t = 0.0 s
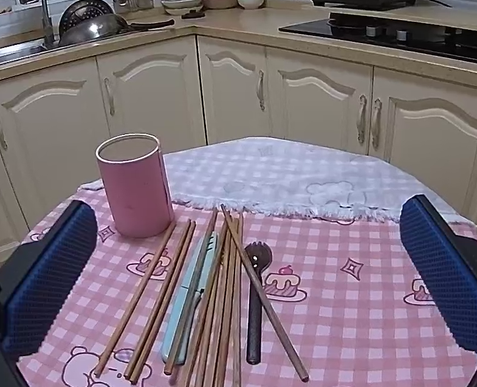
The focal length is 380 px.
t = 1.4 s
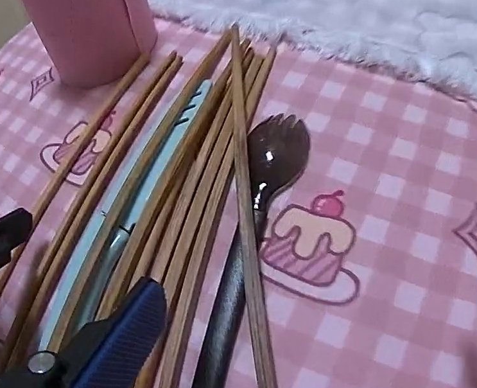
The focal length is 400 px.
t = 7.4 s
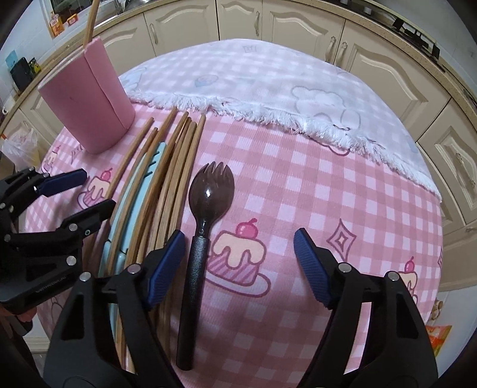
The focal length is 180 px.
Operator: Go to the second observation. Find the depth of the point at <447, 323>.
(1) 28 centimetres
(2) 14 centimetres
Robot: 2
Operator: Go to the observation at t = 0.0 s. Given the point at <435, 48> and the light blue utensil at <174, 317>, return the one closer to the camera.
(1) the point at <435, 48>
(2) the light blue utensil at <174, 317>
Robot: 2
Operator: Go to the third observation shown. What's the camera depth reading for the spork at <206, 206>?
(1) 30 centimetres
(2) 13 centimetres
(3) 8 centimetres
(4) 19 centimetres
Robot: 2
